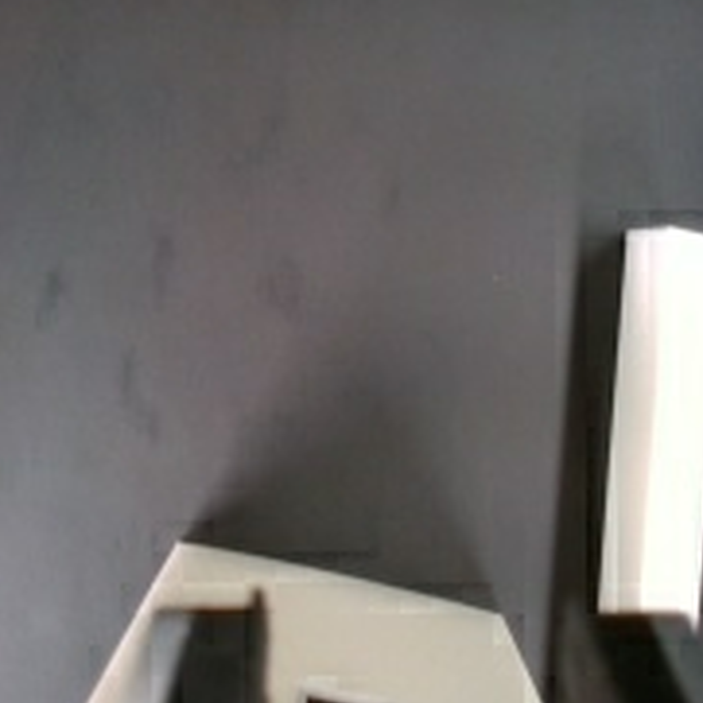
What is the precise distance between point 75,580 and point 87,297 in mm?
57

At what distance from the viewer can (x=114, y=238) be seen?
220 mm

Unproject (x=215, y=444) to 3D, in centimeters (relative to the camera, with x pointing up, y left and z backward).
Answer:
(-1.9, 4.9, -22.3)

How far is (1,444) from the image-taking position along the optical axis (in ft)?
0.728

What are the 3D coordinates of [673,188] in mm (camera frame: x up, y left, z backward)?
(34, -119, -223)

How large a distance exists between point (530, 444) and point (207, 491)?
0.118 m

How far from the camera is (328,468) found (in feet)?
0.737

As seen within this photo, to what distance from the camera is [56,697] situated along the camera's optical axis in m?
0.226

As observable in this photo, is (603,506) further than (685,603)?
Yes

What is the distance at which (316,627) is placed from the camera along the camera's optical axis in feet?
0.506

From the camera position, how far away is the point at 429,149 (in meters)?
0.221

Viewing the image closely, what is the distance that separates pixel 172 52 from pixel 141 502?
9.1cm

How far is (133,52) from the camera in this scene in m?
0.217

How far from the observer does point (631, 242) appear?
22.0 centimetres

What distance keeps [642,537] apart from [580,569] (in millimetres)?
33

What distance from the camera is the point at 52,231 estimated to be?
21.9 centimetres

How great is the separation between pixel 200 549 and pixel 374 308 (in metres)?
0.079

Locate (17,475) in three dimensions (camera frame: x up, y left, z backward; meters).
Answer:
(-0.025, 0.118, -0.223)

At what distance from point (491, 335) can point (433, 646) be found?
0.086 meters
